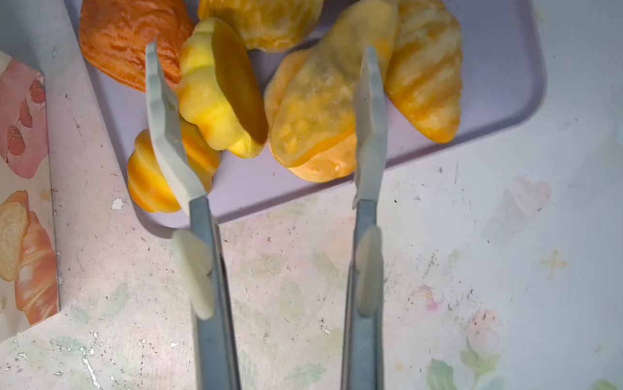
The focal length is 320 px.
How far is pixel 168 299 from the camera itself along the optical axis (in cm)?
29.7

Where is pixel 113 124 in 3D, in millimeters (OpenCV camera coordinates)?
(-181, -59, 293)

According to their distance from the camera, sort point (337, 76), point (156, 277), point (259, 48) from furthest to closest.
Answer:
1. point (156, 277)
2. point (259, 48)
3. point (337, 76)

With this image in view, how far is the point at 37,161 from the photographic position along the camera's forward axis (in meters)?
0.273

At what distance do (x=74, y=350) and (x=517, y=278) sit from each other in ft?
1.440

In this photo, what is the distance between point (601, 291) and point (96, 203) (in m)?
0.493

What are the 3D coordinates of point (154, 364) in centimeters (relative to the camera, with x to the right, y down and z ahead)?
(-15.6, 15.6, 29.4)

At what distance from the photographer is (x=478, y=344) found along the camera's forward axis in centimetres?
32.1

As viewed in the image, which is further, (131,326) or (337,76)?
(131,326)

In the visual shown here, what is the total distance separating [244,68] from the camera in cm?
26.5

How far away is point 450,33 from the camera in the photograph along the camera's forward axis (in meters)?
0.274

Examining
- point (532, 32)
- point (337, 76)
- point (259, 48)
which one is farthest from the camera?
point (532, 32)

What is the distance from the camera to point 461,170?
0.322 meters

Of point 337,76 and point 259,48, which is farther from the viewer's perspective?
point 259,48

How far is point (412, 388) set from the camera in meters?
0.314

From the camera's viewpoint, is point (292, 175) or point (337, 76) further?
point (292, 175)

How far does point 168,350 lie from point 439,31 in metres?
0.349

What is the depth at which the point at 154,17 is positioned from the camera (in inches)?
10.12

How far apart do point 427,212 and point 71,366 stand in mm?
377

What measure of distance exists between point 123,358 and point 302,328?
0.591 feet

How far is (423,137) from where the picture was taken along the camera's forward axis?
0.317 m

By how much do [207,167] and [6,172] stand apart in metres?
0.150

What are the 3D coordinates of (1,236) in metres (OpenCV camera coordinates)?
(-0.232, 0.029, 0.224)
